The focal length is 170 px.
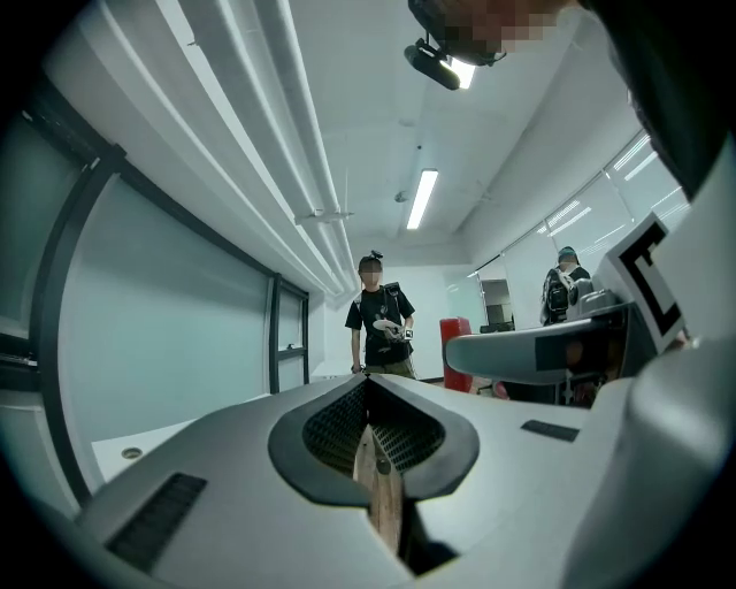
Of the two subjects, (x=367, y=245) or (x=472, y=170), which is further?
(x=367, y=245)

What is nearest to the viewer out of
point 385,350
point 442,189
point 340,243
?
point 385,350

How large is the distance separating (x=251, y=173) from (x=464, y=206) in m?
3.547

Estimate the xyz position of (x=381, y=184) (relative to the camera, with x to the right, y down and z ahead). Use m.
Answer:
(0.188, -1.691, 2.451)

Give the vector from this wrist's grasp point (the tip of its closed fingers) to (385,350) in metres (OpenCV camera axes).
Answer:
(0.126, 0.408, 1.245)

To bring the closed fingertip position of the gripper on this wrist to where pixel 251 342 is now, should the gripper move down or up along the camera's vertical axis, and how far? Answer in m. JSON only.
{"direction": "down", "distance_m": 0.383}

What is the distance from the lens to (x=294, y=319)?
91.45 inches

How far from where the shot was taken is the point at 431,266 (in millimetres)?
3763

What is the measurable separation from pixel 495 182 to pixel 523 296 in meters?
2.028

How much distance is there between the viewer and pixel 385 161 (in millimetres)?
2050

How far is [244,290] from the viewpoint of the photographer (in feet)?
4.229

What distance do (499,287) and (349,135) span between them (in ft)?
13.843

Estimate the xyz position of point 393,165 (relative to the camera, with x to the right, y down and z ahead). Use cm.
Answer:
(34.7, -179.9, 210.8)

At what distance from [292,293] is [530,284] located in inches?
138.61

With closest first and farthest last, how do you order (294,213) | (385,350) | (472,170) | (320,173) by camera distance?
(320,173)
(294,213)
(385,350)
(472,170)

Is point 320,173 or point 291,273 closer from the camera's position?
point 320,173

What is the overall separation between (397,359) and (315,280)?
1.514 metres

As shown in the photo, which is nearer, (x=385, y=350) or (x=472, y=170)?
(x=385, y=350)

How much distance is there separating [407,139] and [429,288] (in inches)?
109.22

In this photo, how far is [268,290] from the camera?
5.469ft

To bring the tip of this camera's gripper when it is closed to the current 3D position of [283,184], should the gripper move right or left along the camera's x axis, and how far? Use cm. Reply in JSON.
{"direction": "left", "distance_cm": 51.4}

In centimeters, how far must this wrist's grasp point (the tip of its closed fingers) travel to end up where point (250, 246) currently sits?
144.2

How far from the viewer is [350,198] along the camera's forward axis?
2.680 meters

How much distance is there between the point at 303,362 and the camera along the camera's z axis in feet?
8.118

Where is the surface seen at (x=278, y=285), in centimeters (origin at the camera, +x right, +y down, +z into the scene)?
(-95.7, -7.6, 172.5)

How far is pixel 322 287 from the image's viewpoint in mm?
2584

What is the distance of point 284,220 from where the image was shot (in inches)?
48.32
